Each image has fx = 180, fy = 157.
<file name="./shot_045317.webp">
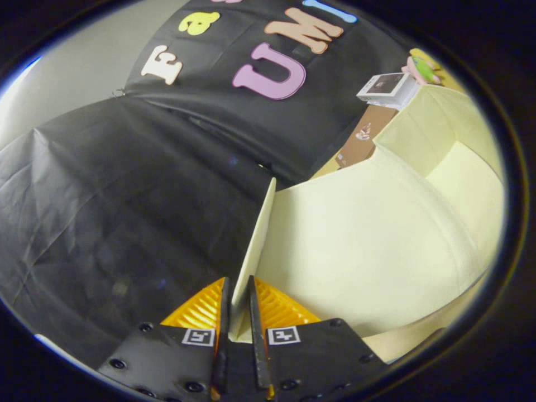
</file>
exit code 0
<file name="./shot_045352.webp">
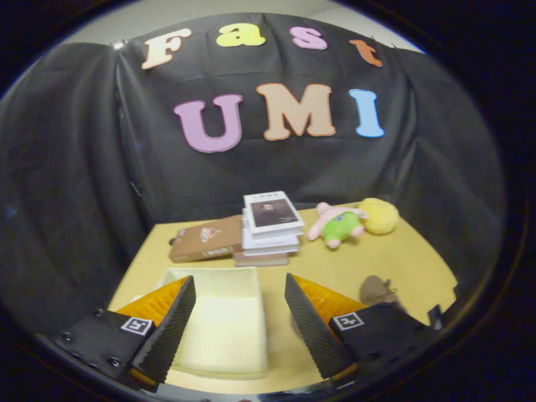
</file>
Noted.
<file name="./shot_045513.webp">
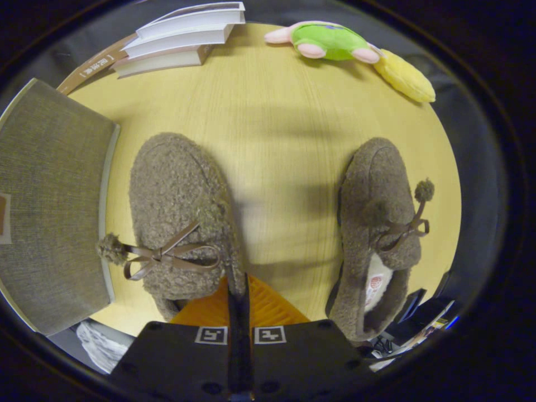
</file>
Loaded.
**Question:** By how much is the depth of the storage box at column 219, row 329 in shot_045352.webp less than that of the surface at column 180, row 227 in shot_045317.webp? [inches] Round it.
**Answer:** 6 inches

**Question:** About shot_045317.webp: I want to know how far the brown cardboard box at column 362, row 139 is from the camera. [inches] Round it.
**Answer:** 19 inches

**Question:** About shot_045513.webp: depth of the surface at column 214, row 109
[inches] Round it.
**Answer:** 7 inches

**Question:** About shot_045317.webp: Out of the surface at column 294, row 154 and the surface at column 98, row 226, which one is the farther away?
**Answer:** The surface at column 294, row 154

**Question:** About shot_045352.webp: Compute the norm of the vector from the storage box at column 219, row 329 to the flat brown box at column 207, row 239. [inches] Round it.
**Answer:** 14 inches

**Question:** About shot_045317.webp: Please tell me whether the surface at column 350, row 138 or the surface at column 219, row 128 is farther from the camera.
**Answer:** The surface at column 219, row 128

